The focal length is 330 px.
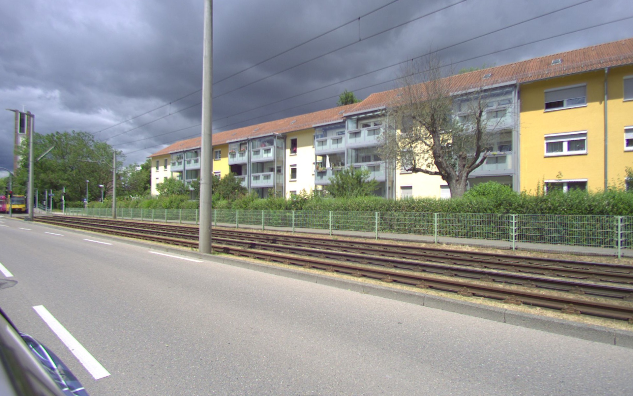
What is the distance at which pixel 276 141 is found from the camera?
33.3m

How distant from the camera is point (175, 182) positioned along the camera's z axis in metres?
38.9

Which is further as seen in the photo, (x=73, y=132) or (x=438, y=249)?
(x=73, y=132)

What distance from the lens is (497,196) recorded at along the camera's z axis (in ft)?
43.5

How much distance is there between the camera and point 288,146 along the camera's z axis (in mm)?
34009

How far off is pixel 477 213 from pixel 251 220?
48.5 ft

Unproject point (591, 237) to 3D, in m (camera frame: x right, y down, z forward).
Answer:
(9.45, 1.33, 11.11)

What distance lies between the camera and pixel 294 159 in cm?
3348

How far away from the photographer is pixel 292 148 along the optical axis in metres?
35.6

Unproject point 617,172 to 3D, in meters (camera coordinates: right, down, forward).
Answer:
(16.13, -1.25, 17.35)

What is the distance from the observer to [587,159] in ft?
59.4

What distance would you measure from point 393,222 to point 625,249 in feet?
27.5

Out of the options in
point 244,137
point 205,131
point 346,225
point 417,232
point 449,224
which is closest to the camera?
point 205,131

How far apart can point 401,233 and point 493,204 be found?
4153 mm

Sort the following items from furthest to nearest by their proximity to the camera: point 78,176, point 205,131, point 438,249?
point 78,176, point 438,249, point 205,131

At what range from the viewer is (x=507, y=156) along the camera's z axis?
18919 millimetres

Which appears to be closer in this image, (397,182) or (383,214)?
(383,214)

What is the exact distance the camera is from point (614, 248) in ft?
33.7

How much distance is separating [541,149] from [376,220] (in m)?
12.7

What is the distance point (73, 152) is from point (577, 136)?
8945cm

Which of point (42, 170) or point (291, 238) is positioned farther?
point (42, 170)

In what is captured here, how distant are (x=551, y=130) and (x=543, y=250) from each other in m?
12.6

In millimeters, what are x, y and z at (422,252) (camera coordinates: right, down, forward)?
(3222, 1583, 9543)
